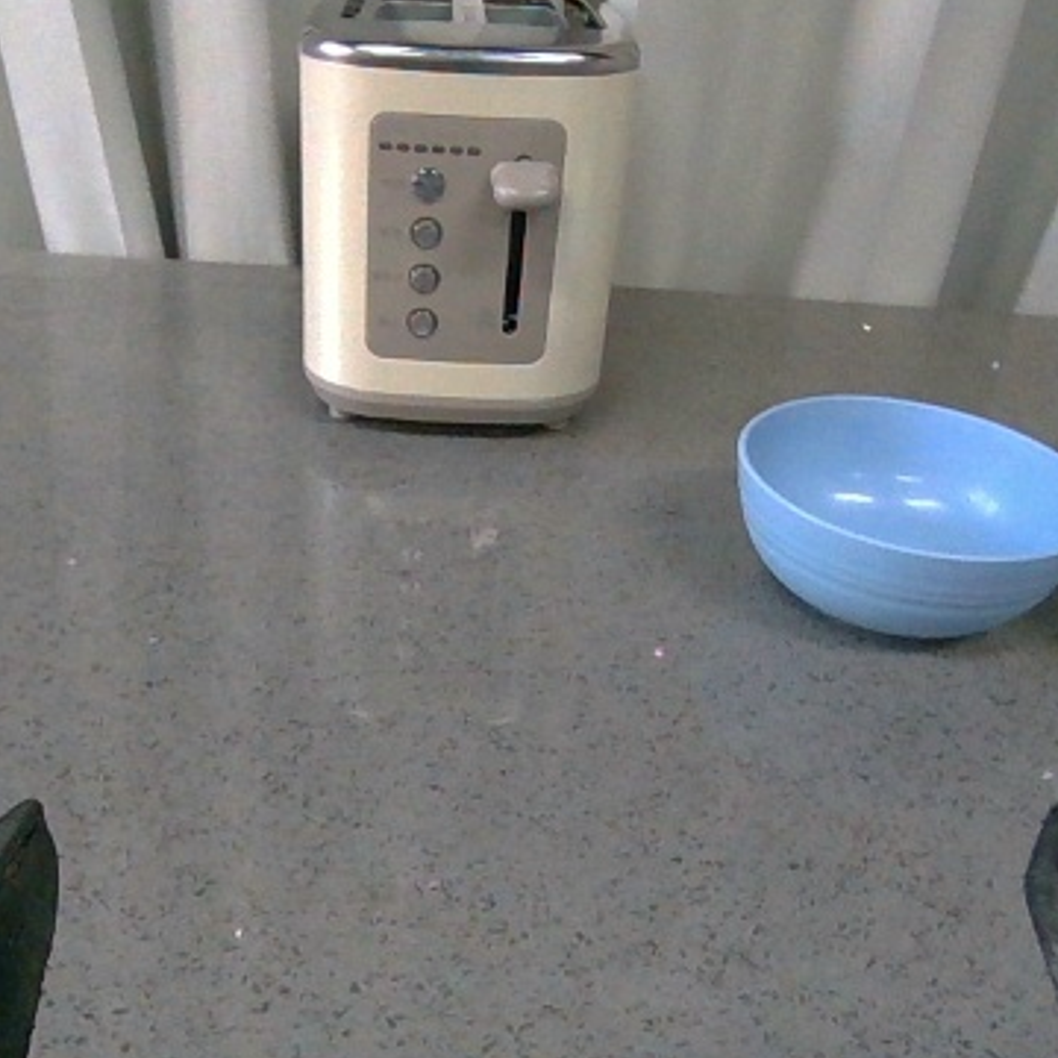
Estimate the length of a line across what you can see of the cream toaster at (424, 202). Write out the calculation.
Physical span ≈ 14.2 cm
Opposite edges: (304, 202), (618, 202)
Span in the image = 618 − 304 = 314 px
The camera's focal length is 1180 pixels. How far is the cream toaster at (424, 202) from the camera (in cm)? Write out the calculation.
Depth = focal length × physical span / span in the image = 1180 × 14.2 / 314 = 53.4 cm
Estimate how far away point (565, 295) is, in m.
0.539
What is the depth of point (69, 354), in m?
0.669
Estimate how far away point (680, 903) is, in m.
0.334
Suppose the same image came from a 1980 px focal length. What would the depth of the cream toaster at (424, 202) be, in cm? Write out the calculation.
Depth = focal length × physical span / span in the image = 1980 × 14.2 / 314 = 89.5 cm
